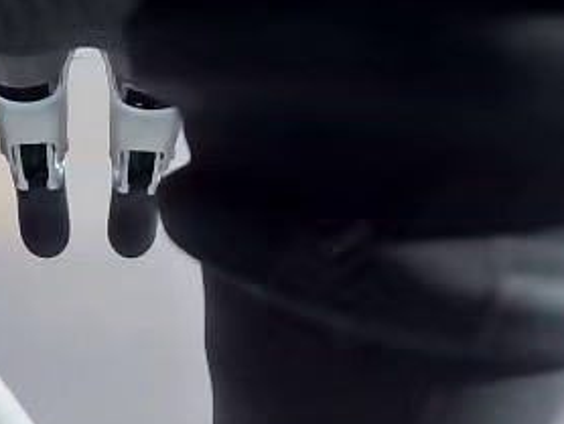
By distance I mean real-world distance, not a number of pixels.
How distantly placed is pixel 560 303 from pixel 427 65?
0.084 ft

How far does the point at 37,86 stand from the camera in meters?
0.110

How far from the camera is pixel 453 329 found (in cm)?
6.2

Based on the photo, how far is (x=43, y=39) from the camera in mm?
70

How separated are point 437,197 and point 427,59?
12 mm

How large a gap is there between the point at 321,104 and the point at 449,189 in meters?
0.013

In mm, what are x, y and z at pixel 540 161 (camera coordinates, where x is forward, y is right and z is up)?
(56, 20, 3)

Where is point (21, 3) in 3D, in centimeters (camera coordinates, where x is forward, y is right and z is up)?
(6.5, -2.7, 2.2)

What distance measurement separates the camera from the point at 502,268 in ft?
0.199

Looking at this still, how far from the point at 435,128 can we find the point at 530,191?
10mm

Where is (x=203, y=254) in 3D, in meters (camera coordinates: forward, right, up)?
(0.071, -0.009, -0.005)

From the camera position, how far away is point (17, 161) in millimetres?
159

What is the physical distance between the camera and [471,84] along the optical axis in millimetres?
54

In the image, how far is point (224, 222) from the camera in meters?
0.067

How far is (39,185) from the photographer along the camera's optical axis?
16.8cm

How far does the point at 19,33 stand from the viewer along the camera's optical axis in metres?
0.069
